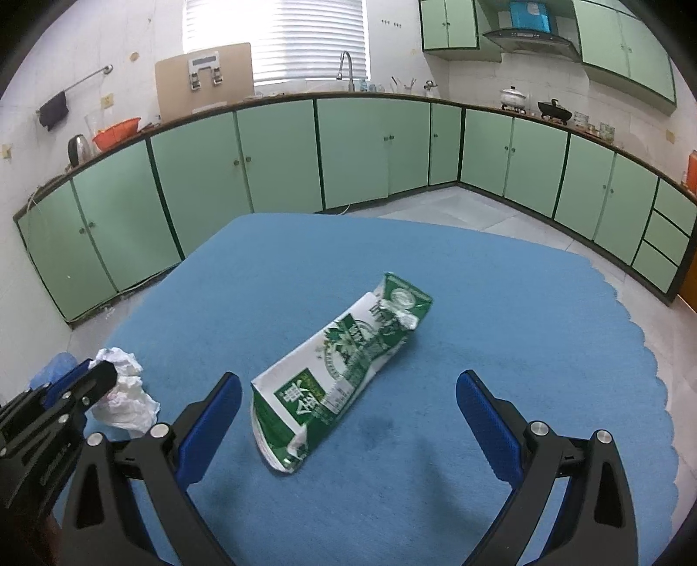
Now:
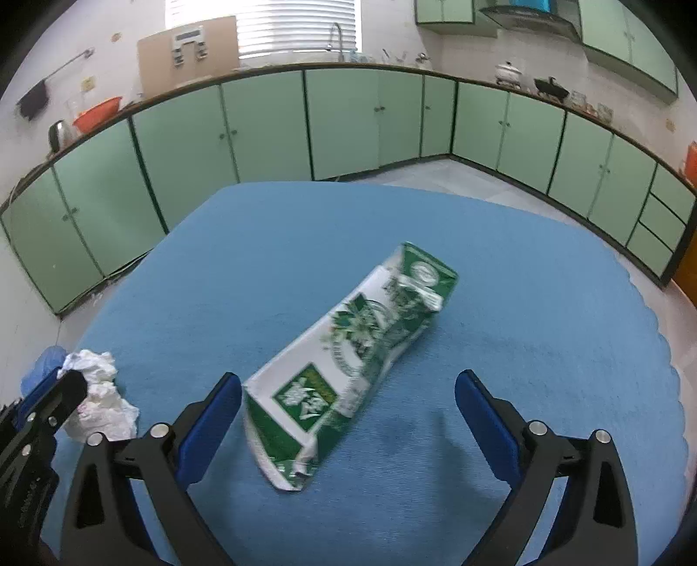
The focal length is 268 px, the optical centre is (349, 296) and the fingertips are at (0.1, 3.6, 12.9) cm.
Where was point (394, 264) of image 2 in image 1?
[382, 291]
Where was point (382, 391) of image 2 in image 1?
[365, 394]
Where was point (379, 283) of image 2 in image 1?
[367, 306]
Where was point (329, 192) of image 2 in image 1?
[332, 225]
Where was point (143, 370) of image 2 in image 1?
[163, 372]
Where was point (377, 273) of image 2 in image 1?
[366, 298]
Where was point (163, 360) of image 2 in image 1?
[182, 364]
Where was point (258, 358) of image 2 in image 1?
[263, 365]
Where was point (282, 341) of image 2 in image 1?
[284, 352]
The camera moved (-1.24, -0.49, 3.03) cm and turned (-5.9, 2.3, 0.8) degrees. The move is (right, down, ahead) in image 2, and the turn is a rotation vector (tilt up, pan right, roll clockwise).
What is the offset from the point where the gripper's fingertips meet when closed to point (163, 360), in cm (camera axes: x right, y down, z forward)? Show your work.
In image 1: (182, 364)
Lens distortion: too large to triangulate
Depth by eye ~ 14.8 cm
Right of the camera ~ -12.8 cm
Down from the camera ~ 4.4 cm
Offset = (right, down, depth) - fingertips = (-12.8, 4.4, 14.8) - (0.1, 3.6, 12.9) = (-12.9, 0.8, 1.9) cm
Would the fingertips close on that exact spot? no
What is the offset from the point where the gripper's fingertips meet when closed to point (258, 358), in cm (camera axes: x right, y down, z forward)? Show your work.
In image 1: (263, 365)
Lens distortion: too large to triangulate
Depth by eye ~ 15.1 cm
Right of the camera ~ -5.5 cm
Down from the camera ~ 3.7 cm
Offset = (right, down, depth) - fingertips = (-5.5, 3.7, 15.1) - (0.1, 3.6, 12.9) = (-5.6, 0.1, 2.2) cm
Would the fingertips close on that exact spot? no
